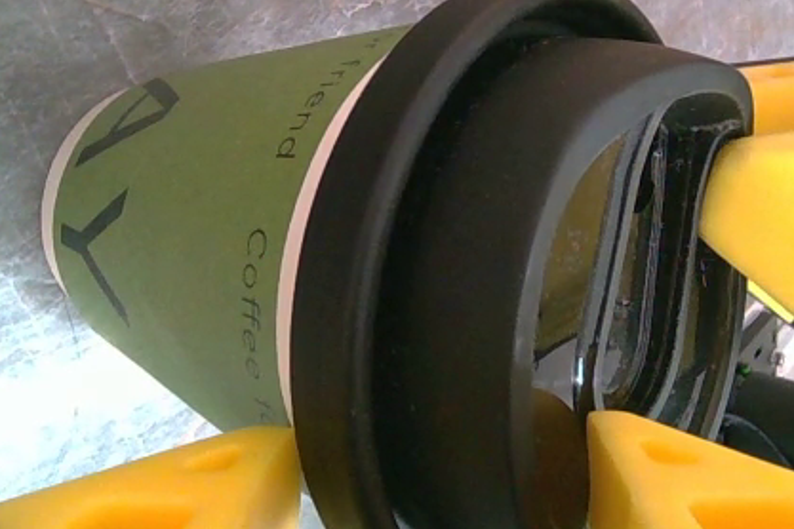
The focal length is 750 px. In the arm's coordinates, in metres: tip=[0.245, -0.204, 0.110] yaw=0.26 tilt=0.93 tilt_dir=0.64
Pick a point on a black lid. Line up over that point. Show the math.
Black lid: pixel (471, 290)
Where the gripper would land: (432, 453)
Gap right in the image ≈ -0.009 m, after correcting for the viewing angle (in raw pixels, the point is right of the landing spot)
Gap up in the image ≈ 0.026 m
Image right, in the arm's axes = (cos(yaw), sin(yaw)) = (cos(0.26), sin(0.26)) = (0.966, 0.257)
Image up, in the arm's axes = (-sin(yaw), cos(yaw)) = (-0.257, 0.966)
Move = gap right × image right + gap up × image up = -0.009 × (0.966, 0.257) + 0.026 × (-0.257, 0.966) = (-0.015, 0.023) m
Target = tip + move = (0.245, -0.204) + (-0.015, 0.023) = (0.230, -0.181) m
Distance to move = √((-0.015)² + 0.023²) = 0.027 m
Lined up before moving (within 0.02 m)? 0.027 ≥ 0.02, so no
